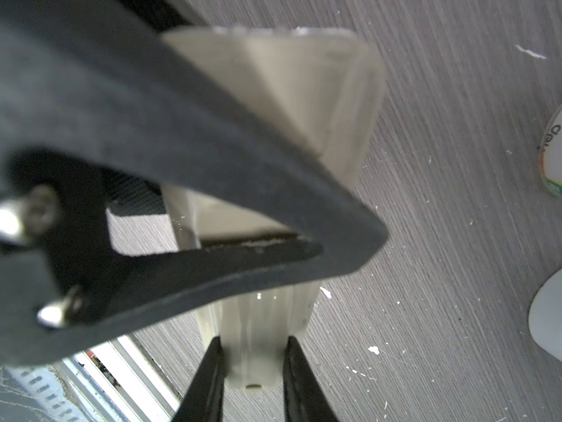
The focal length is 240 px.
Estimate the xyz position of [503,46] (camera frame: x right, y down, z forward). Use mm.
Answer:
(148, -104, 181)

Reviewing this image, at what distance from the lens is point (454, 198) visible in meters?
0.204

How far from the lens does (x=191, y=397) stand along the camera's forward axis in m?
0.058

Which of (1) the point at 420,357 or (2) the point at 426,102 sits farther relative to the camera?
(1) the point at 420,357

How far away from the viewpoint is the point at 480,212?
0.685 ft

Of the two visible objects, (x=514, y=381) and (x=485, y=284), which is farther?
(x=514, y=381)

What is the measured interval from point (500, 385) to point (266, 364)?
293 millimetres

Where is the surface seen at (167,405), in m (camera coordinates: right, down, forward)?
(-0.120, 0.191, 0.232)

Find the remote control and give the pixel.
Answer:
(333, 109)

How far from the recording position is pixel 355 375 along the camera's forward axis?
0.238 metres

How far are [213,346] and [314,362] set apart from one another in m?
0.188

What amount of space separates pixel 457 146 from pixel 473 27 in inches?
2.82

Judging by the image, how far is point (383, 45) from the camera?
17.3 cm

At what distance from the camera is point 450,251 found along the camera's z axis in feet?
0.705

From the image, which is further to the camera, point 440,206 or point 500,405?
point 500,405

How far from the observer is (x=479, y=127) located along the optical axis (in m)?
0.193

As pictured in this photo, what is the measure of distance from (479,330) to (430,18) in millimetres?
244

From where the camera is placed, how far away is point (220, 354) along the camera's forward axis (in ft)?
0.254
